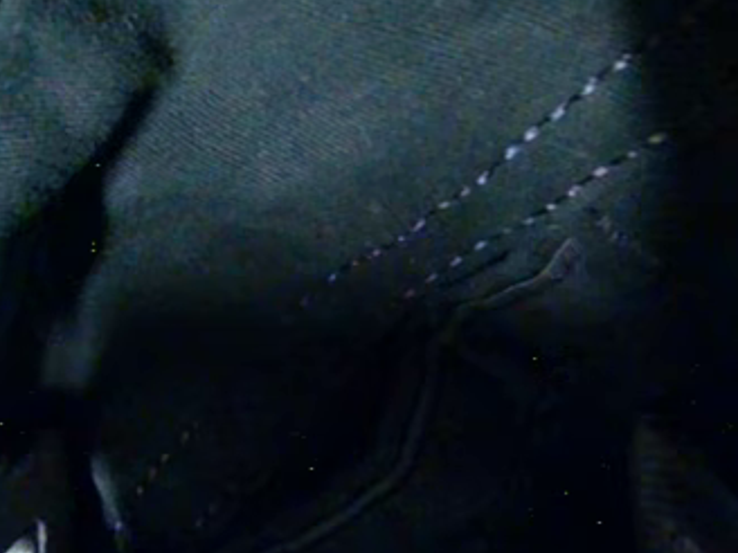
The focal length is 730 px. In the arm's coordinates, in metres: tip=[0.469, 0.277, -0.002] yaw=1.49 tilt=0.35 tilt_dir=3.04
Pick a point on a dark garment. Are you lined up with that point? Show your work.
Dark garment: at (421, 165)
Where the gripper would land: (344, 454)
Gap right in the picture ≈ 0.010 m
Gap up in the picture ≈ 0.040 m
Picture right, in the arm's axes = (cos(yaw), sin(yaw)) = (cos(1.49), sin(1.49)) = (0.081, 0.997)
Picture up, in the arm's axes = (-sin(yaw), cos(yaw)) = (-0.997, 0.081)
Move = gap right * picture right + gap up * picture up = 0.010 * (0.081, 0.997) + 0.040 * (-0.997, 0.081) = (-0.039, 0.013) m
Target = tip + move = (0.469, 0.277) + (-0.039, 0.013) = (0.430, 0.290) m
Length of the move = sqrt((-0.039)^2 + 0.013^2) = 0.041 m
Lined up (within 0.02 m)? 0.041 >= 0.02, so no
